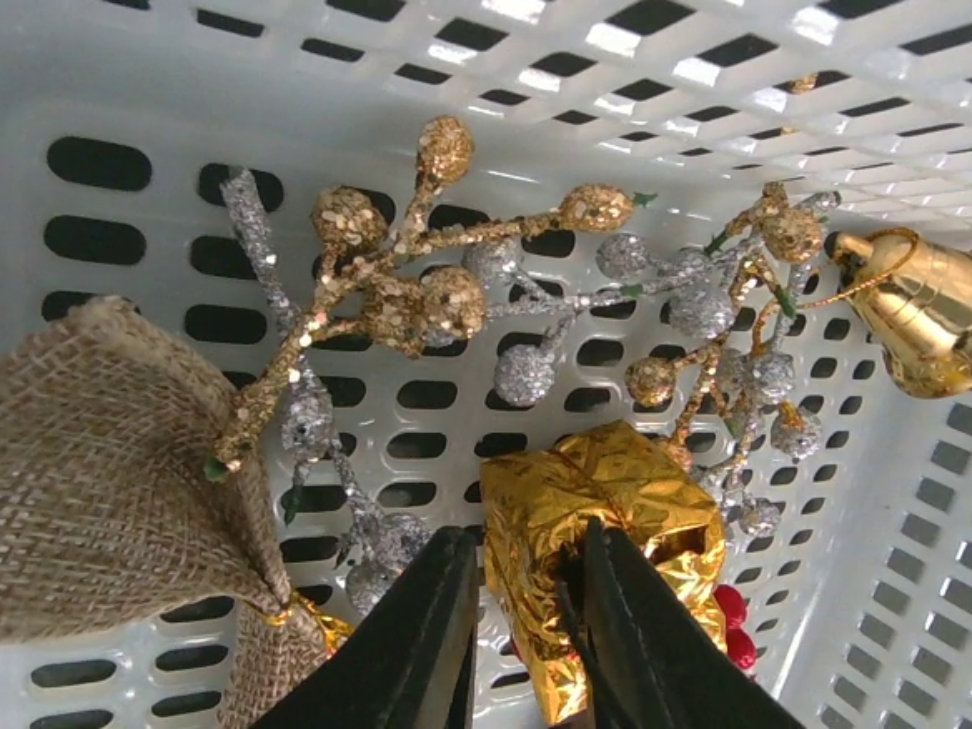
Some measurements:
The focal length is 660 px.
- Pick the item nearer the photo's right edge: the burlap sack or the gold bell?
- The gold bell.
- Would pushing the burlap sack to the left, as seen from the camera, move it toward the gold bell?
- No.
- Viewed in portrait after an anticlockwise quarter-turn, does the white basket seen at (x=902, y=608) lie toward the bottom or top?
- Top.
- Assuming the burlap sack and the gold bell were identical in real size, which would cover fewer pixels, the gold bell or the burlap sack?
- The gold bell.
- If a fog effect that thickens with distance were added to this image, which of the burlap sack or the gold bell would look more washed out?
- The gold bell.
